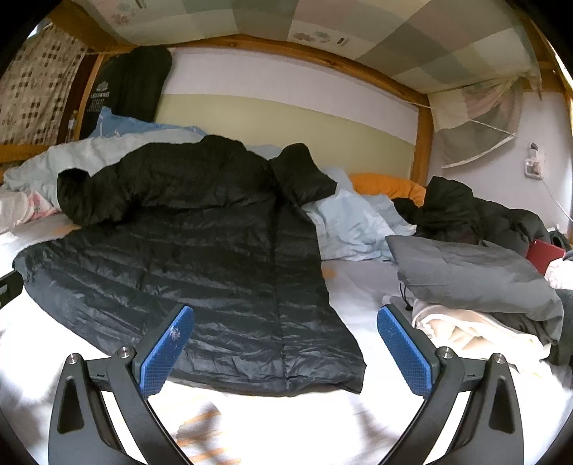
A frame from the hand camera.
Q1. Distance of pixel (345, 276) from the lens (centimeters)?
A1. Pixel (345, 276) sits about 42.6 centimeters away.

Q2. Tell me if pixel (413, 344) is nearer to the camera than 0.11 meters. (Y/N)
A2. Y

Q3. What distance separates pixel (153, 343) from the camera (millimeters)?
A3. Maybe 69 millimeters.

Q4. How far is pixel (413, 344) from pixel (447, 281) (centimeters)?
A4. Best guess: 17.5 centimeters.

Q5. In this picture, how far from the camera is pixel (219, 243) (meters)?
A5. Estimated at 0.387 meters.

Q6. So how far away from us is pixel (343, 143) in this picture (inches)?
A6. Estimated at 39.5 inches.

